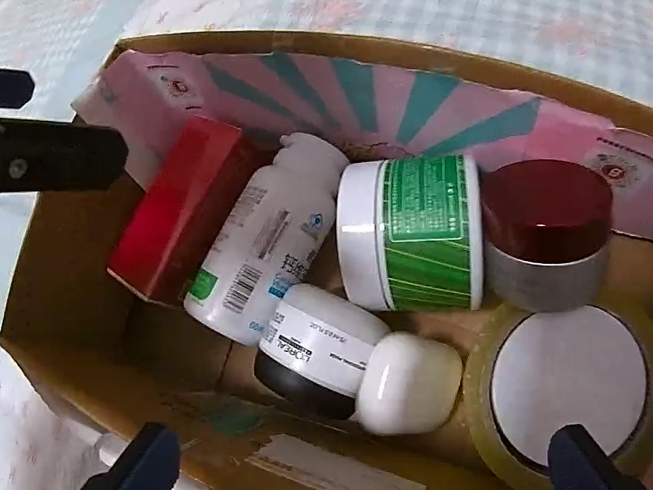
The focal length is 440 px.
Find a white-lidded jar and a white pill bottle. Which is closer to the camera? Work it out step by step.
White-lidded jar: at (410, 225), depth: about 15.9 cm
White pill bottle: at (280, 221), depth: about 19.5 cm
Depths: 15.9 < 19.5
Answer: white-lidded jar
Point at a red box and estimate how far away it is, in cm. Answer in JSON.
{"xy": [177, 221], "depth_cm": 19.6}
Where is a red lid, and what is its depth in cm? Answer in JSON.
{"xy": [548, 211], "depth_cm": 14.5}
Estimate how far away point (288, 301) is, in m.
0.19
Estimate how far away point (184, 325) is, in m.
0.24
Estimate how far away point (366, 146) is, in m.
0.21
